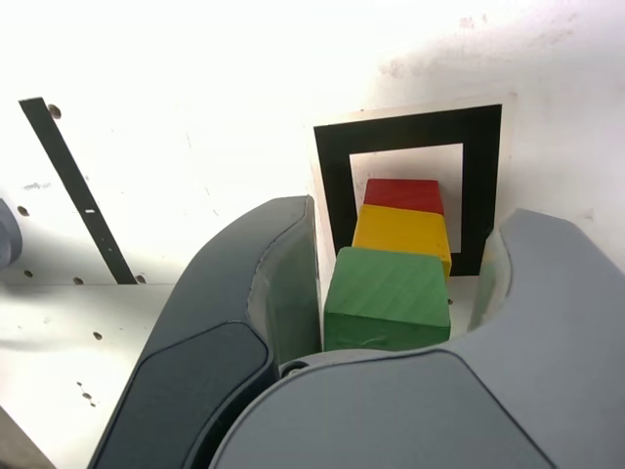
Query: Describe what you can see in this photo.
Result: A gray two-fingered gripper is seen from above over a white, scuffed surface with small holes in it. Green, yellow and red blocks sit in line near a black square outline. A black strip runs along the surface on the left.
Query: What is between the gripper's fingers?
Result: A green block
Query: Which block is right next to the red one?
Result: The yellow block is right next to the red one.
Query: Depth to the narrow black strip at <73, 188>, please.
Result: Roughly 273 mm.
